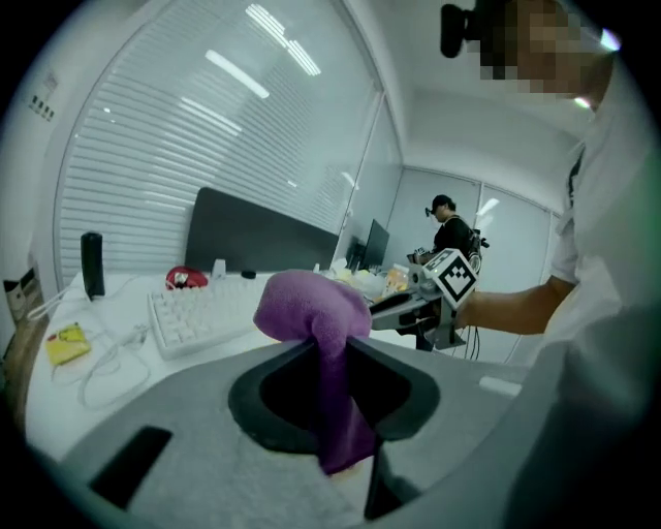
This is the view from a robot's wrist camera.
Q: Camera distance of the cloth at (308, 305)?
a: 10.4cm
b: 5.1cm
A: a
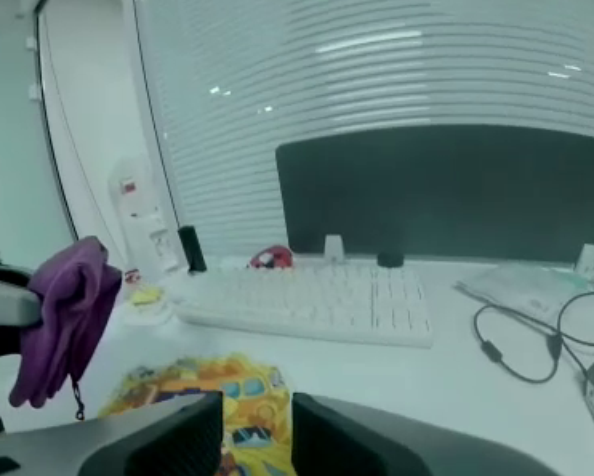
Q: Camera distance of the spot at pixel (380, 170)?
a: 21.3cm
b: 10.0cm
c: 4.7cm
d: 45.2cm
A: d
